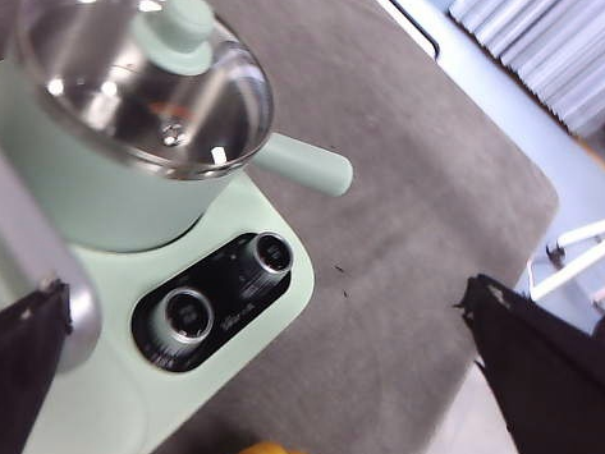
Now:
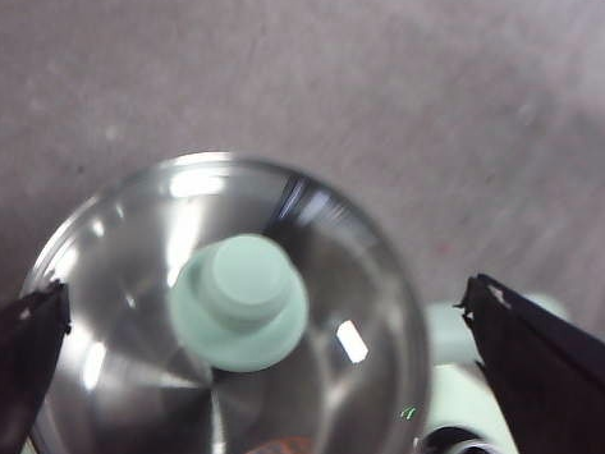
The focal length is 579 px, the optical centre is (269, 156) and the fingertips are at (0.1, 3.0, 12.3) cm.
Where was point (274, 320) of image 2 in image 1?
[193, 52]
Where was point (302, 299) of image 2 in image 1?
[210, 52]
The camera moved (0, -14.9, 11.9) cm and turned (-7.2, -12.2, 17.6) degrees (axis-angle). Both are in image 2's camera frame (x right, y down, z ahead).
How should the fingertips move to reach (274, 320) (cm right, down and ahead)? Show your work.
Match in image 1: (193, 52)
Lens distortion: small
Without the rotation = (193, 52) rotated by (7.2, 12.2, -17.6) degrees = (275, -13)
Disparity in y = -13 - 320 = -333 px
Pixels from centre = -13 - 156 = -169 px
Depth = (focal length * move down - pixels from centre * move ahead) / disparity = (579 * (-14.9) - (-169) * 11.9) / (-333) = (-8627.1 - (-2011.1)) / (-333) = -6616 / (-333) = 19.9 cm
Right of the camera = (x - centre x) * depth / focal length = (274 - 269) * 19.9 / 579 = 0.2 cm
Down from the camera = (y - centre y) * depth / focal length = (320 - 156) * 19.9 / 579 = 5.6 cm
From the fingertips = (right, down, depth) - fingertips = (0.2, 5.6, 19.9) - (0.1, 3.0, 12.3) = (0.1, 2.6, 7.6) cm
Is that point where the fingertips would close? no
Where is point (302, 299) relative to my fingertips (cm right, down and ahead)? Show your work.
Match in image 1: (210, 52)
Lens distortion: small
Without the rotation = (210, 52) rotated by (7.2, 12.2, -17.6) degrees = (291, -19)
Disparity in y = -19 - 299 = -318 px
Pixels from centre = -19 - 156 = -175 px
Depth = (focal length * move down - pixels from centre * move ahead) / disparity = (579 * (-14.9) - (-175) * 11.9) / (-318) = (-8627.1 - (-2082.5)) / (-318) = -6544.6 / (-318) = 20.6 cm
Right of the camera = (x - centre x) * depth / focal length = (302 - 269) * 20.6 / 579 = 1.2 cm
Down from the camera = (y - centre y) * depth / focal length = (299 - 156) * 20.6 / 579 = 5.1 cm
From the fingertips = (right, down, depth) - fingertips = (1.2, 5.1, 20.6) - (0.1, 3.0, 12.3) = (1.1, 2.1, 8.3) cm
Is that point where the fingertips would close? no
